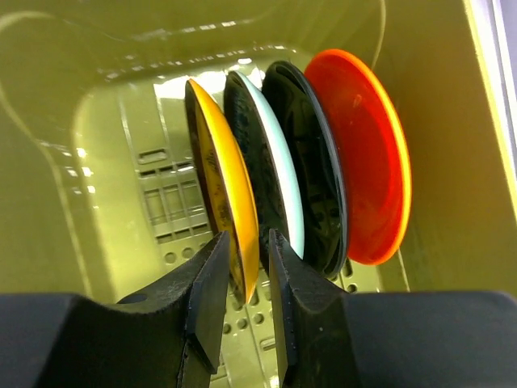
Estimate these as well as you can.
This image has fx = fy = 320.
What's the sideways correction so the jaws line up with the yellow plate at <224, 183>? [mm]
left 11mm

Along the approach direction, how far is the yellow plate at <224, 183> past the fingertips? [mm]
16mm

